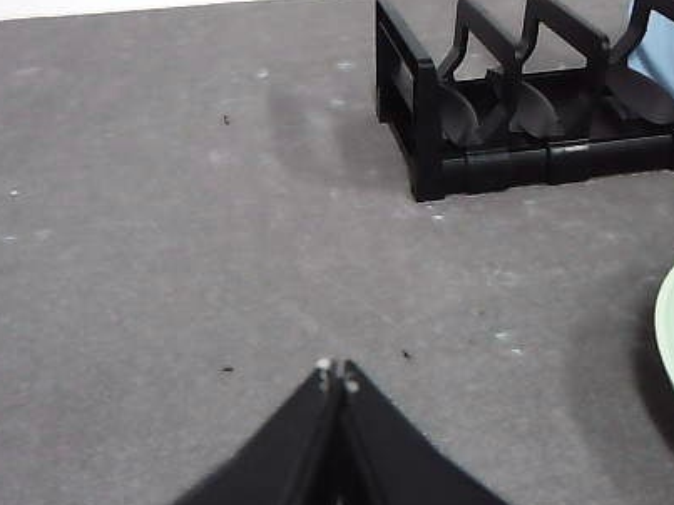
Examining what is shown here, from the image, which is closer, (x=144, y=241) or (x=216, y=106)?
(x=144, y=241)

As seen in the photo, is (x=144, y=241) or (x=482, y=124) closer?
(x=144, y=241)

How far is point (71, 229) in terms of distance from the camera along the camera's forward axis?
39.7 centimetres

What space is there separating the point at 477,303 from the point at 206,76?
0.333m

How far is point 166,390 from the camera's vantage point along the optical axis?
0.970ft

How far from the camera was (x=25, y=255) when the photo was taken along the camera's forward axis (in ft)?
1.247

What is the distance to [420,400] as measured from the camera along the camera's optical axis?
0.939 ft

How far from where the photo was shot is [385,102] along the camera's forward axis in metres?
0.491

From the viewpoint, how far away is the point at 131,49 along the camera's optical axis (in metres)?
0.635

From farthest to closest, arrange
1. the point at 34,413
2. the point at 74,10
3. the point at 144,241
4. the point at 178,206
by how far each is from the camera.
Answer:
the point at 74,10, the point at 178,206, the point at 144,241, the point at 34,413

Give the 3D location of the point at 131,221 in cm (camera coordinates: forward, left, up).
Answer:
(40.3, 10.9, 1.6)

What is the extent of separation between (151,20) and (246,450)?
66.8cm

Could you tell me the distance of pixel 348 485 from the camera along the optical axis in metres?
0.110

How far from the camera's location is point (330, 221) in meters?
0.394

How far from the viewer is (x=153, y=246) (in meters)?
0.381

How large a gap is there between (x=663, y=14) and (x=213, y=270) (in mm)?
311

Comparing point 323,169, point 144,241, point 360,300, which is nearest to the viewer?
point 360,300

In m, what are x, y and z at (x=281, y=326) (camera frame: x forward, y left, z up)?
(0.324, 0.024, -0.032)

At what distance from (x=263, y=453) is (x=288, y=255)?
0.276 m

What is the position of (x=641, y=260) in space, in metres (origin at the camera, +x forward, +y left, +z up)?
(0.355, -0.142, -0.003)

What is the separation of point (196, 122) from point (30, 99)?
0.138 metres

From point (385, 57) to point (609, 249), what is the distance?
188mm

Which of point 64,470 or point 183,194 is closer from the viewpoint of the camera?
point 64,470
